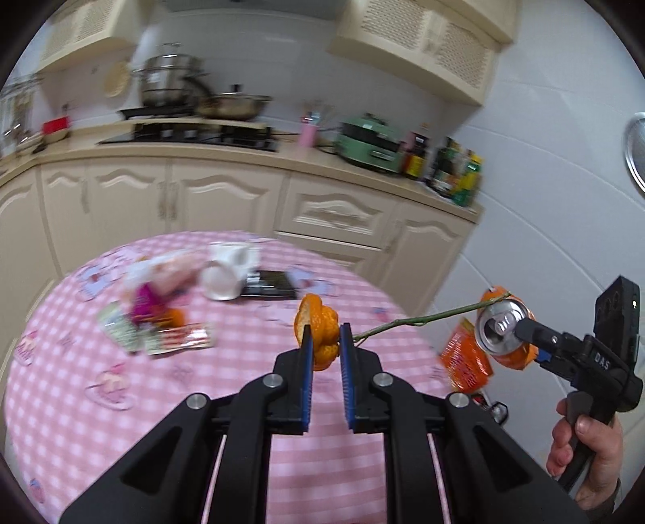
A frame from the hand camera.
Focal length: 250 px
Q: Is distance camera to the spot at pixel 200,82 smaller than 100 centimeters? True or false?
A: true
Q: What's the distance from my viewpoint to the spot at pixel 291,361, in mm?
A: 87 millimeters
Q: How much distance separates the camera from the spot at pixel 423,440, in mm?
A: 47 millimeters
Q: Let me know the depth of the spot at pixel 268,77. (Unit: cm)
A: 94.2 centimeters
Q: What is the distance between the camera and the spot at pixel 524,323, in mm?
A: 149 millimeters
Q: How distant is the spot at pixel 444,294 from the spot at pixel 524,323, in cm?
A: 105.3 centimeters
